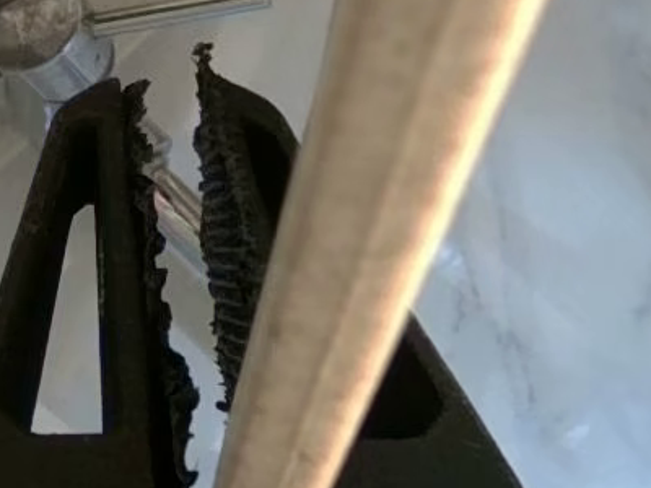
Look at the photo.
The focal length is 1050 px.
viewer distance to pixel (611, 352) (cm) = 51.5
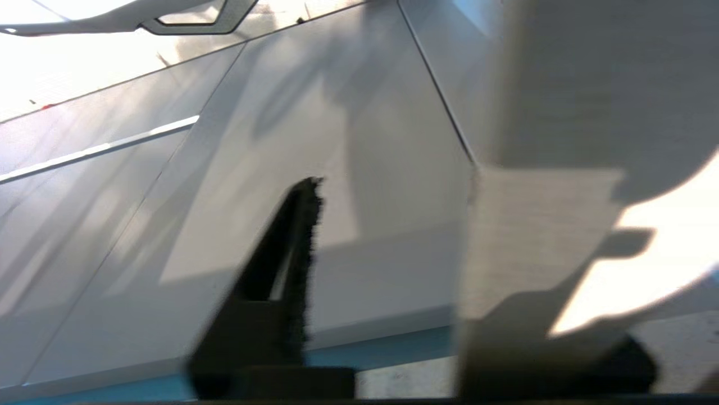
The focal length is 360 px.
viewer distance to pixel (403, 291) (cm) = 20.7
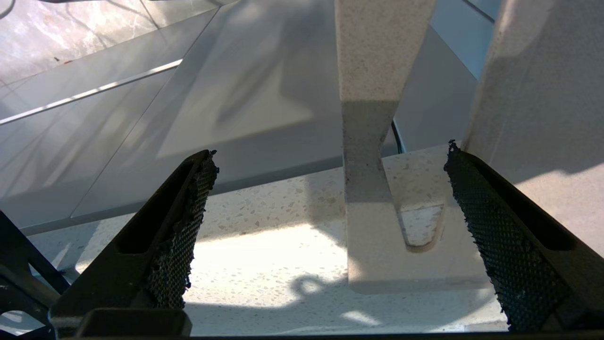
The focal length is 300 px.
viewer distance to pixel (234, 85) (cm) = 40.2
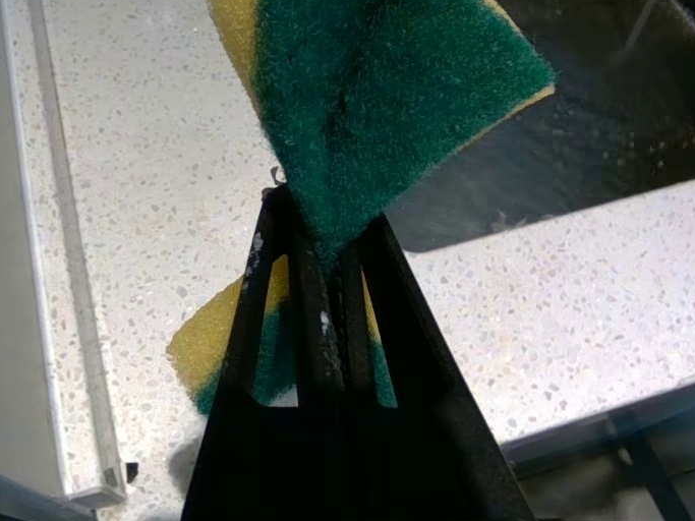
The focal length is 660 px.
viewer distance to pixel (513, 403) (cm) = 34.1
